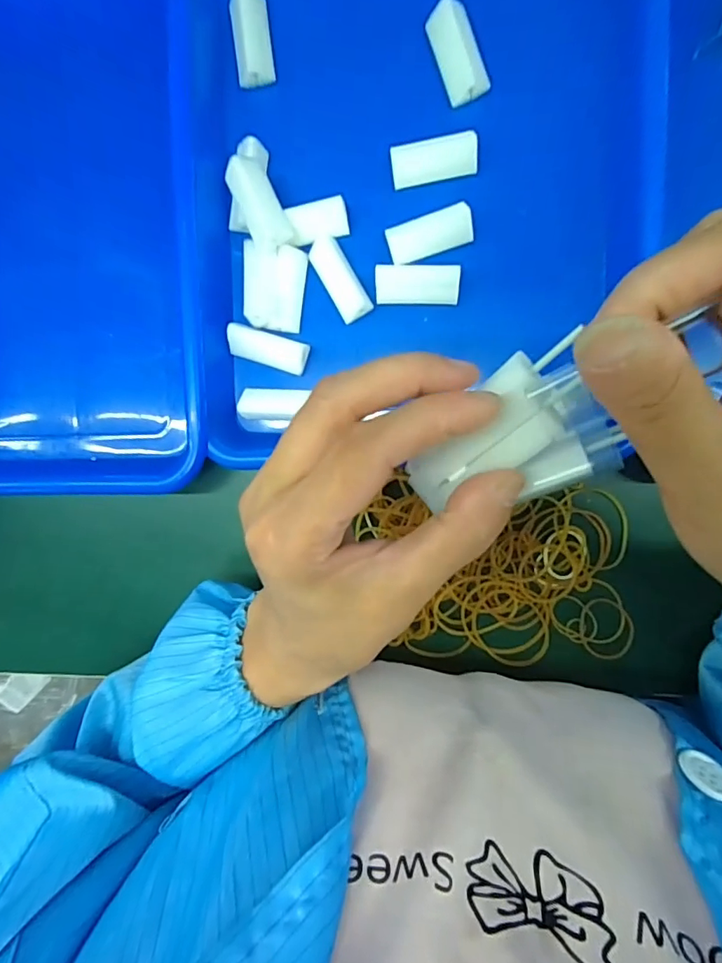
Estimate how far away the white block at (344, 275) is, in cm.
28.0
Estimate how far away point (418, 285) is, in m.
0.27
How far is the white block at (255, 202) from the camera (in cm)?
26.8
